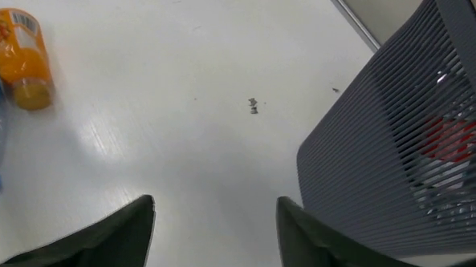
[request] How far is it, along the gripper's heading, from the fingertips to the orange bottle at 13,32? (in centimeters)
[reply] 28.0 centimeters.
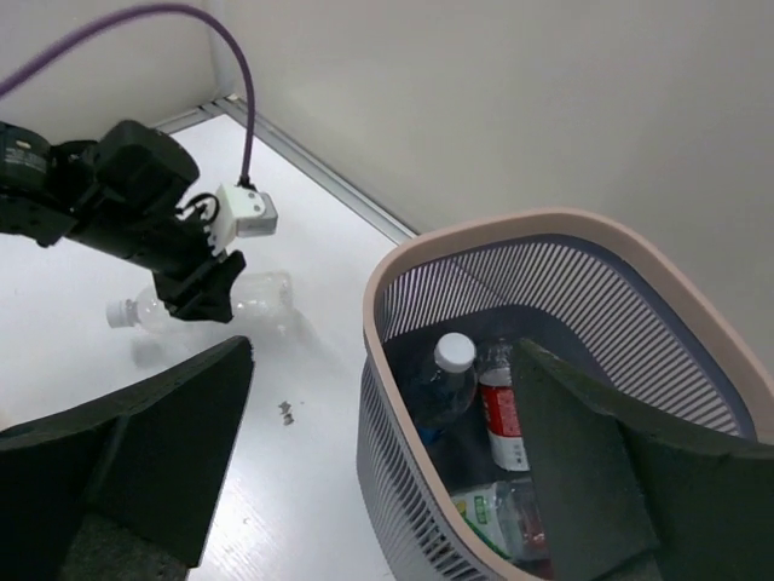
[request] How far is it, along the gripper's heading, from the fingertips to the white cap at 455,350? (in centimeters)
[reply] 13.0 centimeters.
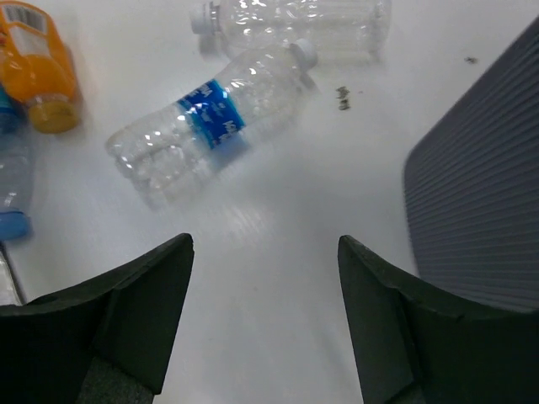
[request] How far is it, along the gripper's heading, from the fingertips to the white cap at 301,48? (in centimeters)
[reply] 25.2 centimeters.
